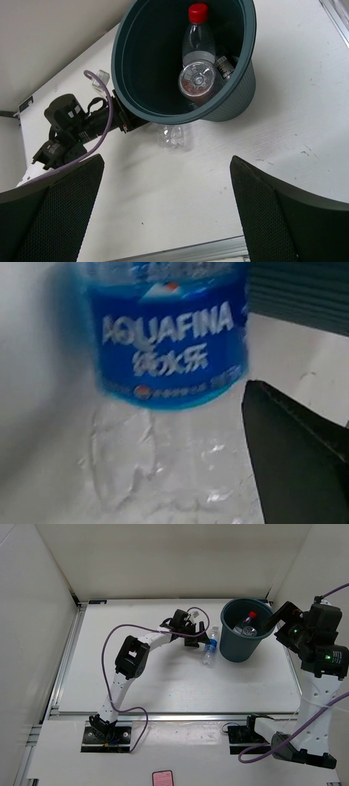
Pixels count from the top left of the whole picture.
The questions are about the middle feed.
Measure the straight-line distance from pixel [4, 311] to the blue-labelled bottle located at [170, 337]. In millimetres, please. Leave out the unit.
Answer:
56
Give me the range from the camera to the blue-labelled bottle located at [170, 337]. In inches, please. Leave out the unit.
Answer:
5
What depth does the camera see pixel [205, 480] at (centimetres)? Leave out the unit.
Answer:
30
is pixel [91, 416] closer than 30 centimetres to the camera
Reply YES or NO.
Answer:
YES
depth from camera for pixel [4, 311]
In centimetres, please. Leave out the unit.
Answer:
15
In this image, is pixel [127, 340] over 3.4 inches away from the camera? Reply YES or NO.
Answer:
YES
